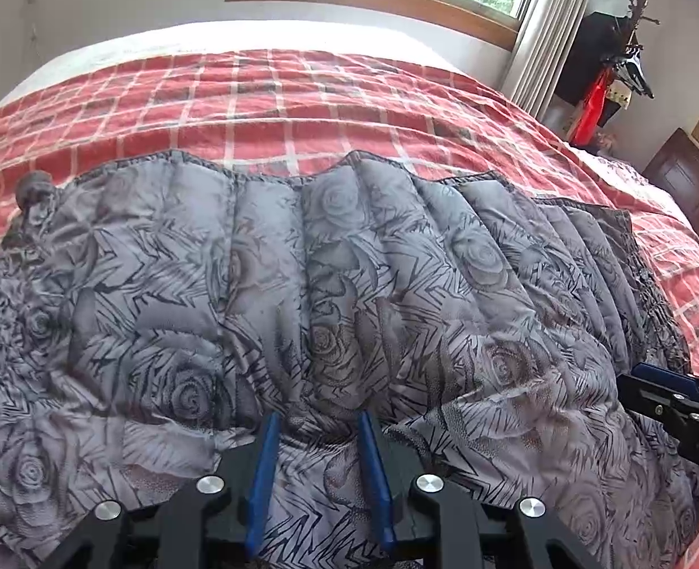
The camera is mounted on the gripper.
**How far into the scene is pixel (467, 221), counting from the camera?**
Approximately 6.8 in.

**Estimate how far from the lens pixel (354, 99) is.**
Approximately 13.5 in.

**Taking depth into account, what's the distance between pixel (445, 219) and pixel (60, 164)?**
Approximately 12.2 in.

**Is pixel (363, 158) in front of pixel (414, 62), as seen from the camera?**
Yes.

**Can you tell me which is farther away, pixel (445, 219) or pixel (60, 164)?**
Pixel (60, 164).

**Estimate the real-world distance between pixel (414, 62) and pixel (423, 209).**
Approximately 17.7 in.

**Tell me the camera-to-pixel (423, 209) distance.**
Approximately 6.7 in.

